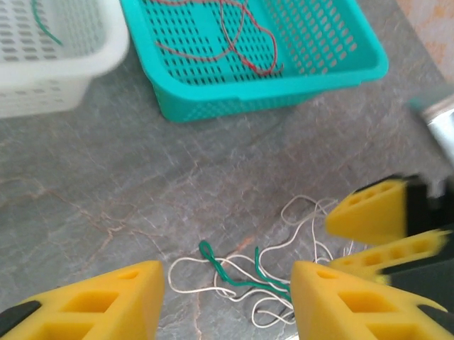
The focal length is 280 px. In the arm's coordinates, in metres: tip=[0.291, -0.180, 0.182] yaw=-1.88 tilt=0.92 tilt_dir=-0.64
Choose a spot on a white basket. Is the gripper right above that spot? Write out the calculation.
White basket: pixel (46, 76)
Where the gripper would land: (153, 284)
Offset right in the picture: about -0.088 m
Offset up in the picture: about 0.111 m
Picture right, in the arm's axes = (cos(yaw), sin(yaw)) = (cos(-1.88), sin(-1.88)) = (-0.304, -0.953)
Picture up, in the arm's axes = (-sin(yaw), cos(yaw)) = (0.953, -0.304)
Move = offset right * picture right + offset up * picture up = -0.088 * (-0.304, -0.953) + 0.111 * (0.953, -0.304) = (0.133, 0.050) m
Goal = tip + move = (0.291, -0.180) + (0.133, 0.050) = (0.424, -0.130) m
Length of the move = sqrt(0.133^2 + 0.050^2) = 0.142 m
Lined up (within 0.02 m)? 0.142 >= 0.02, so no
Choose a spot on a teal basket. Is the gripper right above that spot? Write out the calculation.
Teal basket: pixel (330, 49)
Where the gripper would land: (153, 284)
Offset right in the picture: about 0.176 m
Offset up in the picture: about 0.262 m
Picture right, in the arm's axes = (cos(yaw), sin(yaw)) = (cos(-1.88), sin(-1.88)) = (-0.304, -0.953)
Picture up, in the arm's axes = (-sin(yaw), cos(yaw)) = (0.953, -0.304)
Move = offset right * picture right + offset up * picture up = 0.176 * (-0.304, -0.953) + 0.262 * (0.953, -0.304) = (0.196, -0.247) m
Goal = tip + move = (0.291, -0.180) + (0.196, -0.247) = (0.487, -0.427) m
Length of the move = sqrt(0.196^2 + (-0.247)^2) = 0.315 m
Lined up (within 0.02 m)? 0.315 >= 0.02, so no
